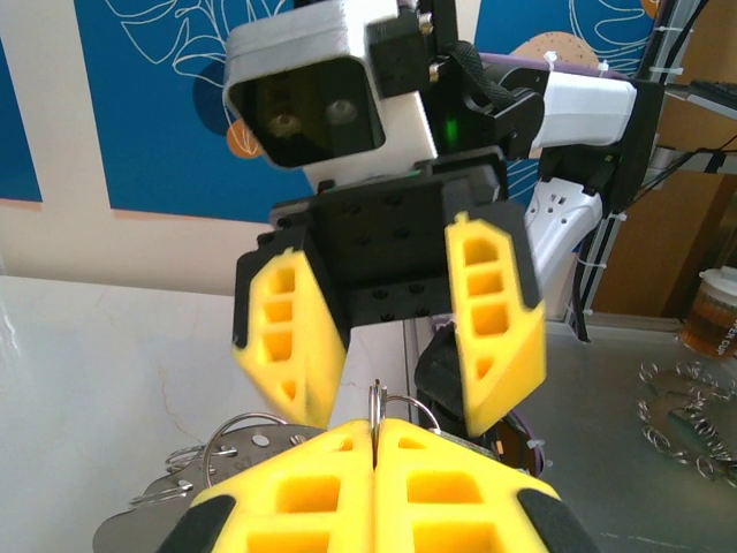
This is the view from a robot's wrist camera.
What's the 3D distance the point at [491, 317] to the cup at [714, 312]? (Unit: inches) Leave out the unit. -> 30.1
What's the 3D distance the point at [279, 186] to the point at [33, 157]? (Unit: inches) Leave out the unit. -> 15.2
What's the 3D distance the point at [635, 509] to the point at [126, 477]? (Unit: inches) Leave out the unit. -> 20.6
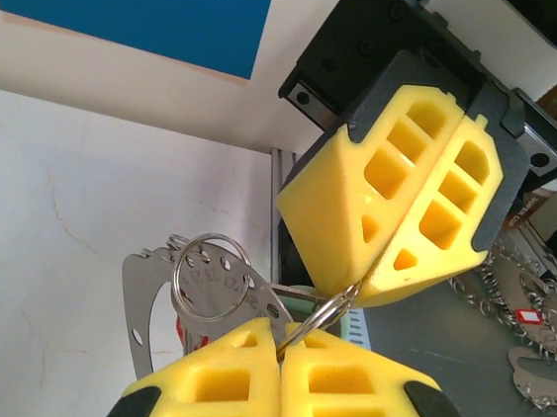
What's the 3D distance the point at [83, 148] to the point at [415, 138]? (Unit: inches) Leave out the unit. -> 24.4
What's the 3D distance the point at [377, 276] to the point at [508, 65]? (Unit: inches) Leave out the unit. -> 3.7
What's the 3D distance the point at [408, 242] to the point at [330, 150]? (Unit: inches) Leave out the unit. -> 1.1
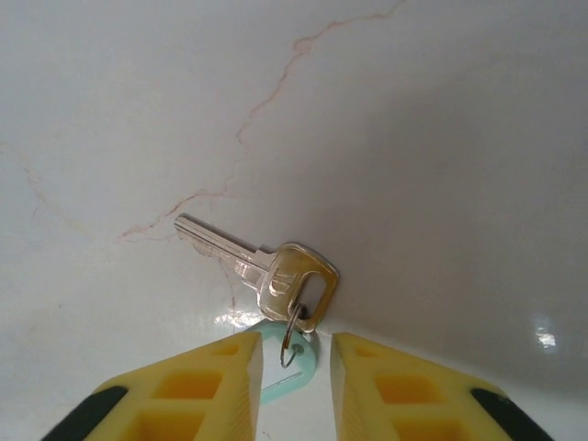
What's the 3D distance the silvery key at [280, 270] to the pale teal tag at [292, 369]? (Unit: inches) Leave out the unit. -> 1.3
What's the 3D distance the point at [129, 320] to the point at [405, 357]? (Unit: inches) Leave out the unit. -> 3.8
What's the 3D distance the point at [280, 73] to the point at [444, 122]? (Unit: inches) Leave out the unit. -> 1.7
